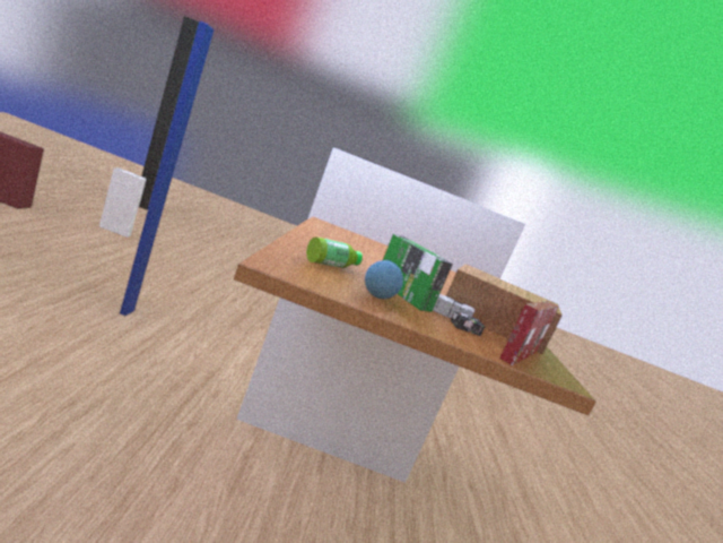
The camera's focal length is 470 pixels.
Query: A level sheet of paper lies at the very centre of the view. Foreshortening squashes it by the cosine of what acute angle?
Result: 77°
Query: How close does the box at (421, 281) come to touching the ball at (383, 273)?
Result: 0.045 m
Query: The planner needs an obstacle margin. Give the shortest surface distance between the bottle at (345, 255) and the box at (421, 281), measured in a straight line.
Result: 0.039 m
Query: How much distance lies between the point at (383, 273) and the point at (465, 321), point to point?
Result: 0.178 m
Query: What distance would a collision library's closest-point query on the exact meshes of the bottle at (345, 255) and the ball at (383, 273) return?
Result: 0.084 m
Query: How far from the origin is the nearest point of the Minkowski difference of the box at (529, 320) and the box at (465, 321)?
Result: 0.059 m
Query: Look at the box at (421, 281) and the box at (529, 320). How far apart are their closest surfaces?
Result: 0.157 m
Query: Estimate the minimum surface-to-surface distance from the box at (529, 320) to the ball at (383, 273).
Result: 0.199 m
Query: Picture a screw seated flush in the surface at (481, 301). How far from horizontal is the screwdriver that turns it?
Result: 0°
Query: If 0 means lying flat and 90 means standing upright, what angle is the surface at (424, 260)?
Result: 89°
